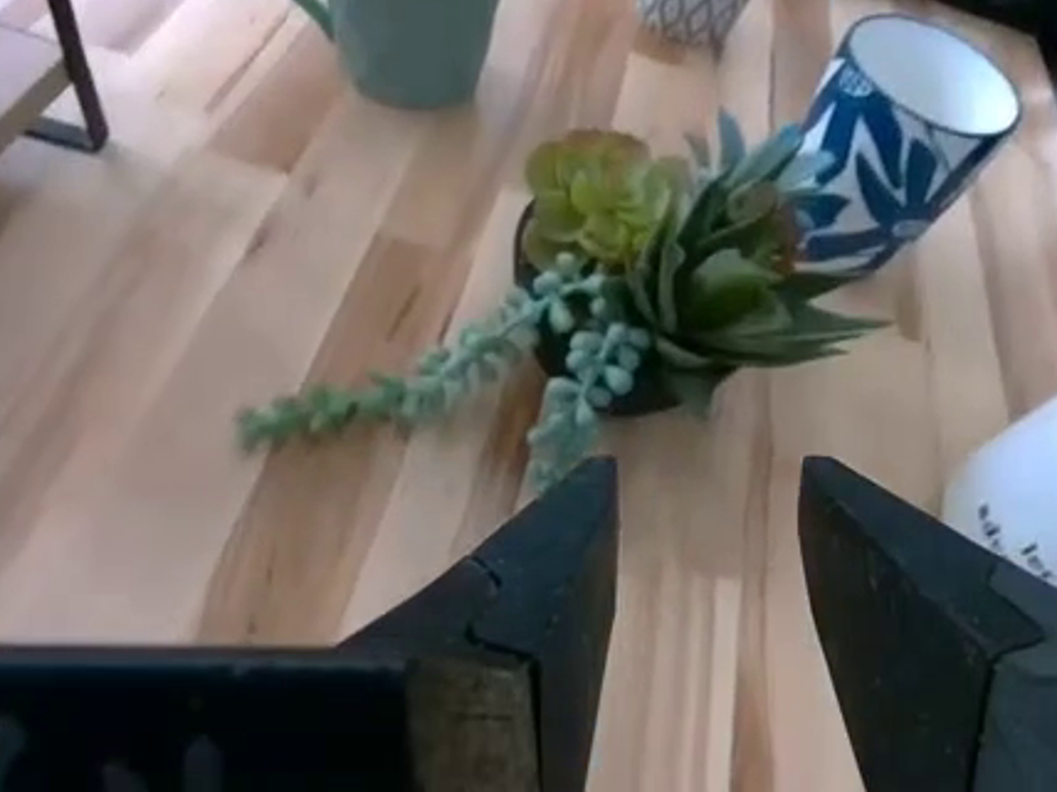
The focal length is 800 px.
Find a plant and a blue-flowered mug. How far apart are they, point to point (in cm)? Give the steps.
Plant: pixel (606, 188), depth ≈ 28.8 cm
Blue-flowered mug: pixel (914, 114), depth ≈ 32.0 cm
Gap across the image ≈ 12.7 cm
Depth gap = 32.0 - 28.8 = 3.2 cm
Straight-line distance = sqrt(gap across the image^2 + depth gap^2) = sqrt(12.7^2 + 3.2^2) = 13.1 cm
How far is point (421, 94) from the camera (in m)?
0.39
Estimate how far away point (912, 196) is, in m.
0.35
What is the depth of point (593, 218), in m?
0.28
